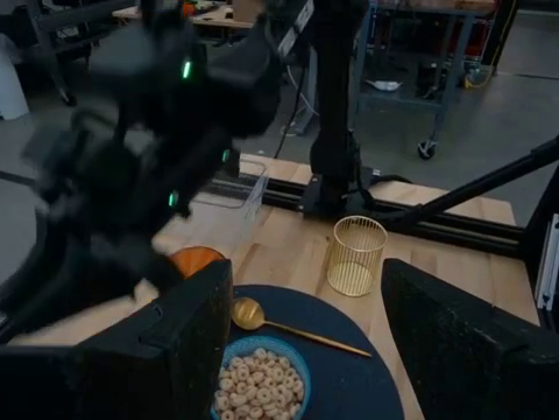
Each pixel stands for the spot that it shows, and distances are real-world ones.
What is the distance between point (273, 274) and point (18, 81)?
3.515 m

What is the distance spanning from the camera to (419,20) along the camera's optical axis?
2.932m

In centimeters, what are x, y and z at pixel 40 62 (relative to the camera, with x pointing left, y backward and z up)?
(207.5, -324.9, 127.8)

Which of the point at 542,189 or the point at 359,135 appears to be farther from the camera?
the point at 359,135

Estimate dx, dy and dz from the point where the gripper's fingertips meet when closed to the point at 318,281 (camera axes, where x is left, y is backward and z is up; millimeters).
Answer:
(-55, -522, -100)

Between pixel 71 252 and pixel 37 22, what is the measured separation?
372.4cm

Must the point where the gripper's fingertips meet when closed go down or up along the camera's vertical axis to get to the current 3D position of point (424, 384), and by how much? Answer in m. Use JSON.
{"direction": "down", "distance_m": 0.019}

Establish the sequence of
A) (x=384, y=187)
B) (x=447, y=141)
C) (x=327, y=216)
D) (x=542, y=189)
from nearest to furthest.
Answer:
1. (x=327, y=216)
2. (x=384, y=187)
3. (x=542, y=189)
4. (x=447, y=141)

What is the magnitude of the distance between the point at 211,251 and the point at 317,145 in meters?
0.277

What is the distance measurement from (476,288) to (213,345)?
0.645 meters

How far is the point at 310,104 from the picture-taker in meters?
3.176

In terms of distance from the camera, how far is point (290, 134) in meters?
2.955

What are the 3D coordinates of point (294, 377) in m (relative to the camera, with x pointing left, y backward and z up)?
(-0.017, -0.444, -0.198)

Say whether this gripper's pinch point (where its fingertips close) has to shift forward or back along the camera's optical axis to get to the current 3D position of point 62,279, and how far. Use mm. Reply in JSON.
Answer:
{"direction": "forward", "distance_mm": 145}

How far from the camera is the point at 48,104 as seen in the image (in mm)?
3399

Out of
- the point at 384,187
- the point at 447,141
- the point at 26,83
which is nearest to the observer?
the point at 384,187

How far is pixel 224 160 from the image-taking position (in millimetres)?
314

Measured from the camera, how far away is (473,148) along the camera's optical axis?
9.103 feet

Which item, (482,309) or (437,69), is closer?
(482,309)

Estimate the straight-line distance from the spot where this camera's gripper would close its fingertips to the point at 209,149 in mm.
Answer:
211

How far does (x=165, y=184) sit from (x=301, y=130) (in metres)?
2.766

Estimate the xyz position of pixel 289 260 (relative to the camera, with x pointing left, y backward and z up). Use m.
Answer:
(-0.018, -0.671, -0.090)

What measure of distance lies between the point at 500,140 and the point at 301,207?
2.742 meters

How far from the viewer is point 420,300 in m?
0.083

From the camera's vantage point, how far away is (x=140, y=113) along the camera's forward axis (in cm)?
25.8

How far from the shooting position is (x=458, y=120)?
10.405ft

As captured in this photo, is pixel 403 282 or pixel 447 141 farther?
pixel 447 141
